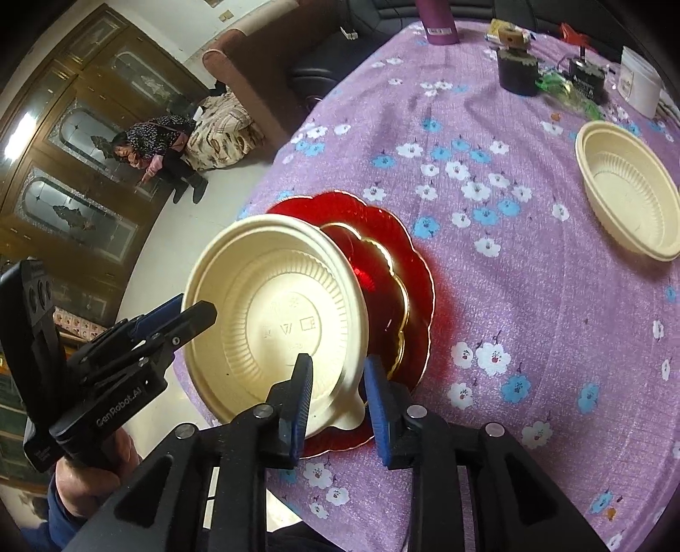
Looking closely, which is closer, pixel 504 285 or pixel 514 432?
pixel 514 432

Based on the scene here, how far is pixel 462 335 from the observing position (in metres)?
0.171

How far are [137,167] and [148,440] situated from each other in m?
2.269

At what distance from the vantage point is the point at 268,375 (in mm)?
185

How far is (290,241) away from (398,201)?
0.114m

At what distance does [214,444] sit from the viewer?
2.56 inches

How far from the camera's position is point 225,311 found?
0.196 meters

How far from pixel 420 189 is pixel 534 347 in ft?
0.548

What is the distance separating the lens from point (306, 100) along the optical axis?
109.6 cm

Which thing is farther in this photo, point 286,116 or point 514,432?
point 286,116

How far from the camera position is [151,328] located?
0.546 feet

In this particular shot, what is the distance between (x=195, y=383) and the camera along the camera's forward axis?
16.7 centimetres

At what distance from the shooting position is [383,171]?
23.6 centimetres

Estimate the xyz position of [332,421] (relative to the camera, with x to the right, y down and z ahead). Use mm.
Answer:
(-2, 69, 128)

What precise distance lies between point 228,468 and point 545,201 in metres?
0.273

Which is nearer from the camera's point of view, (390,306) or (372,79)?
(390,306)

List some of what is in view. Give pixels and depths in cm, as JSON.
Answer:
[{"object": "larger scalloped red plate", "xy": [382, 221], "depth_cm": 17.6}, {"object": "small gold-rimmed red plate", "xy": [374, 263], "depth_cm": 19.0}, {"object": "cream ribbed bowl", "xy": [271, 297], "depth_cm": 19.4}]

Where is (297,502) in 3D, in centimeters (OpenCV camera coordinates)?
(-3.4, 18.4, 17.4)
